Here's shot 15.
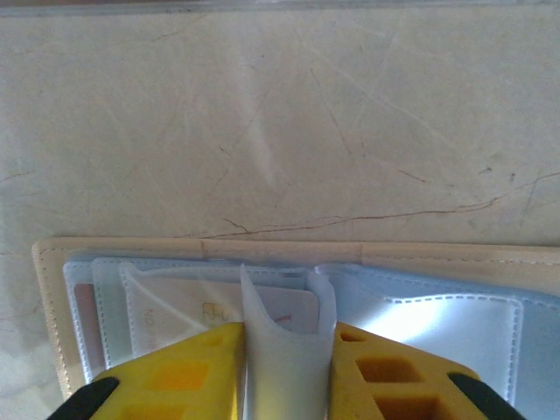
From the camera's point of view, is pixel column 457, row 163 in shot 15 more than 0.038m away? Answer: yes
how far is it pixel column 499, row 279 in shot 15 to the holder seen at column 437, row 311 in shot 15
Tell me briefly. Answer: Around 0.017m, point to point.
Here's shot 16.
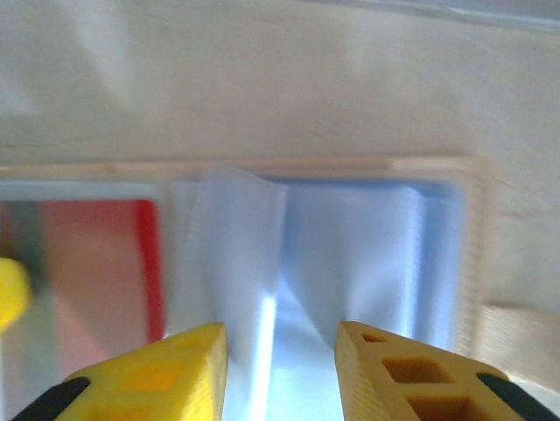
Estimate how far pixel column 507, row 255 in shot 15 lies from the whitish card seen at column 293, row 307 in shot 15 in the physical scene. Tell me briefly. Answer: Around 0.053m.
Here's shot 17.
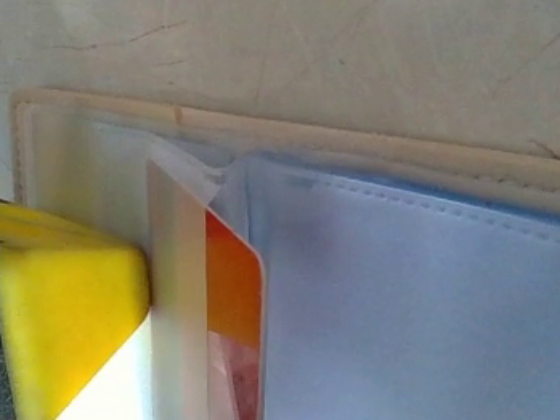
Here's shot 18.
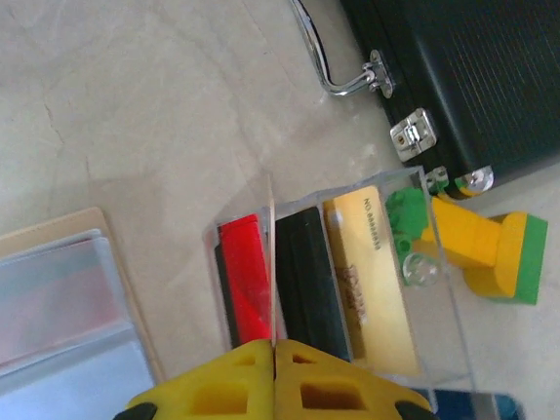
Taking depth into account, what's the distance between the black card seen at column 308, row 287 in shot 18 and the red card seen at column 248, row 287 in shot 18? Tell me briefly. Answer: Close to 0.036m.
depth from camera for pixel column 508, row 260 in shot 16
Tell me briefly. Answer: 0.092m or so.
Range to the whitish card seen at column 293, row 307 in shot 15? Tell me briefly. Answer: 0.091m.
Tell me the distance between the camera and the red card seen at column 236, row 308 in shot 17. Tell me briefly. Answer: Around 0.100m.
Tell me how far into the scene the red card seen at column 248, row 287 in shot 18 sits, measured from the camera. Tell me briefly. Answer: 0.218m.
